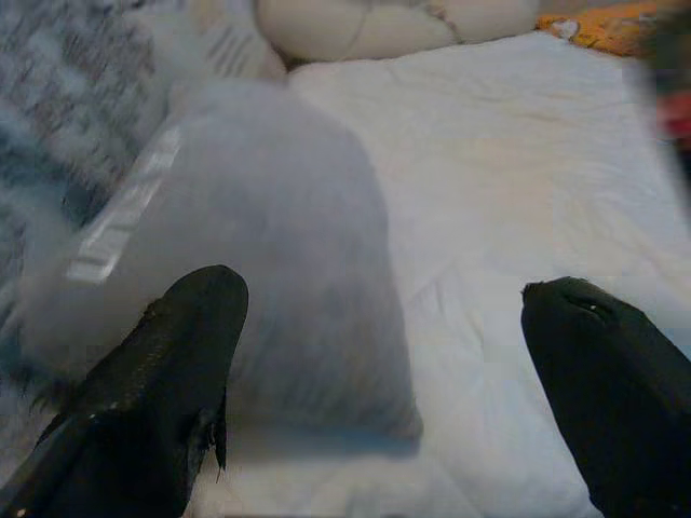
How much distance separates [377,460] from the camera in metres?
0.33

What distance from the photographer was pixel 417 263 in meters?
0.47

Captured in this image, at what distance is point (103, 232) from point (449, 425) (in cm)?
27.7

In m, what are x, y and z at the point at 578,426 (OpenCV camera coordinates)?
(0.041, 0.030, 0.080)

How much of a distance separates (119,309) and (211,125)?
0.18 m

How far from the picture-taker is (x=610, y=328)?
2.88 inches

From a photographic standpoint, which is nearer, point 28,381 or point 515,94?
point 28,381

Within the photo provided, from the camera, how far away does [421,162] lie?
0.68 meters

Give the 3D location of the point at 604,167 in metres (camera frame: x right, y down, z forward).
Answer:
(0.355, -0.130, 0.616)

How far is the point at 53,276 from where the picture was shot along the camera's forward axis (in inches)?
9.39

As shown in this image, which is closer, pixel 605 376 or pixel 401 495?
pixel 605 376

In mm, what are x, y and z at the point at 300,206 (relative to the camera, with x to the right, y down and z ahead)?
(-35, -39, 323)

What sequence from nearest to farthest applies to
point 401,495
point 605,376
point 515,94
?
point 605,376 → point 401,495 → point 515,94

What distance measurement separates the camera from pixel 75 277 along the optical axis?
236 millimetres

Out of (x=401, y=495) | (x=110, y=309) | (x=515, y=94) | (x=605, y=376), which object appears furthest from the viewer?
(x=515, y=94)

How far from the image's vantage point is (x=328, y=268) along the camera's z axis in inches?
11.81

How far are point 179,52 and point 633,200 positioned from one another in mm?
606

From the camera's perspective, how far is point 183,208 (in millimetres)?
276

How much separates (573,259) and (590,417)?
435 millimetres

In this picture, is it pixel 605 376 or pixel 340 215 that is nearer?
pixel 605 376

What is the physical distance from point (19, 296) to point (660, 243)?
569 millimetres

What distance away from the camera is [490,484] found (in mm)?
325

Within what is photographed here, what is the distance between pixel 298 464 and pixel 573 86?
0.87m
